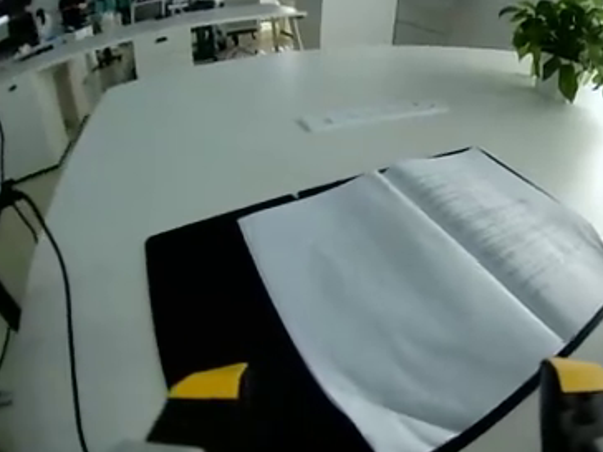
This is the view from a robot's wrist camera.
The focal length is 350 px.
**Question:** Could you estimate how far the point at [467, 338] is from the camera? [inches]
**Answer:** About 9.6 inches.

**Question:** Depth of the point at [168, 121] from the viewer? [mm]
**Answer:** Estimated at 628 millimetres.

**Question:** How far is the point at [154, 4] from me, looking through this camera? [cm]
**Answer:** It's about 326.9 centimetres away.

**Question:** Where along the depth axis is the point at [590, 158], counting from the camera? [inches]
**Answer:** Roughly 18.5 inches.

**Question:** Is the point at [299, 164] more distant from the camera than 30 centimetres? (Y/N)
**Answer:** Y.

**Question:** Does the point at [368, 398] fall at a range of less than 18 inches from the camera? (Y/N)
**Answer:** Y.

